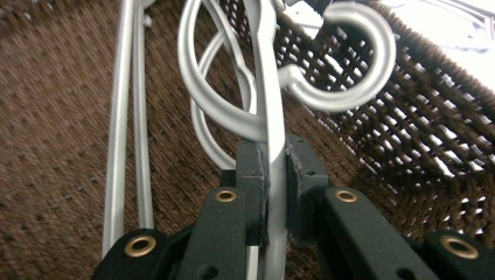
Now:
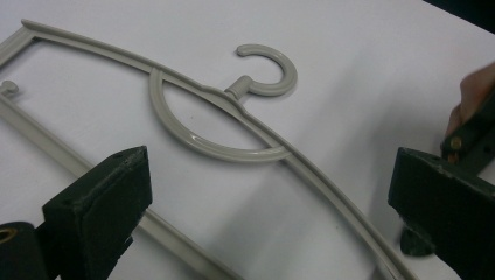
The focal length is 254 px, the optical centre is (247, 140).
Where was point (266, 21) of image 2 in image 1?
out of view
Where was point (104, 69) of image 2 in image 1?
out of view
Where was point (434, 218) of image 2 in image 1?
on the gripper
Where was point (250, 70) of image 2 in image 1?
out of view
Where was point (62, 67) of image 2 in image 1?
out of view
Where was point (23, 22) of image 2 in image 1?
out of view
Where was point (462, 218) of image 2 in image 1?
on the gripper
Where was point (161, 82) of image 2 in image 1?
out of view
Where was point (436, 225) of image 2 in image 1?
on the gripper
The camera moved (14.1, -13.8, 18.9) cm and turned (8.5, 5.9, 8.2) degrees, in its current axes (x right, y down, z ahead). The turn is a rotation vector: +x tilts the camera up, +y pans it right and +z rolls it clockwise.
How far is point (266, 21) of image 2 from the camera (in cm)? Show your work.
Match in image 1: out of view, so can't triangulate
Estimated depth ≈ 28.0 cm
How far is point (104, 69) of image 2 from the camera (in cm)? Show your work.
Match in image 1: out of view, so can't triangulate
Estimated depth ≈ 20.3 cm
